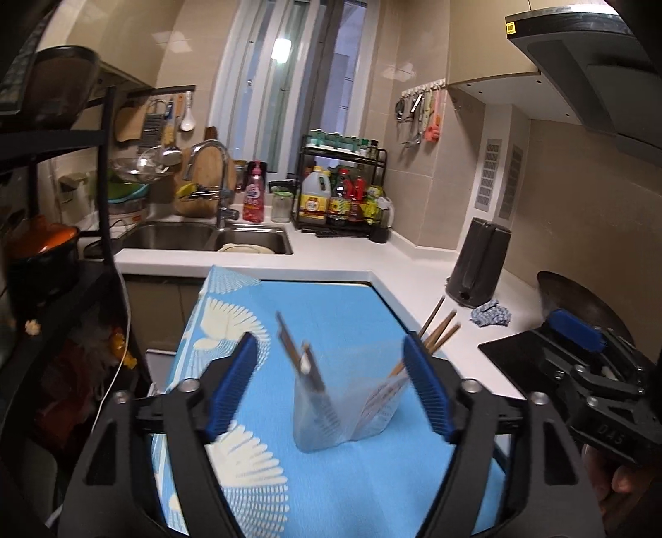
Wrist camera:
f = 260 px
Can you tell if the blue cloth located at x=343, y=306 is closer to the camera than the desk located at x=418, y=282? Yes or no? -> Yes
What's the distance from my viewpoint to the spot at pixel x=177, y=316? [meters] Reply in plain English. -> The spot at pixel x=177, y=316 lies at roughly 0.696 m from the camera.
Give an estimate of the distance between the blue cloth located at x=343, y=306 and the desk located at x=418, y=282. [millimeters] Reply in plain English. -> The distance from the blue cloth located at x=343, y=306 to the desk located at x=418, y=282 is 276 mm.
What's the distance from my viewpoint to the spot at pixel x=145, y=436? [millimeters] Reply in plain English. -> The estimated depth of the spot at pixel x=145, y=436 from the camera is 55 mm.
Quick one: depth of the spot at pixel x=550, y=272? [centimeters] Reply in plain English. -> Looking through the camera, the spot at pixel x=550, y=272 is about 51.8 cm away.
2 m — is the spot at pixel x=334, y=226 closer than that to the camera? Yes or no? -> Yes
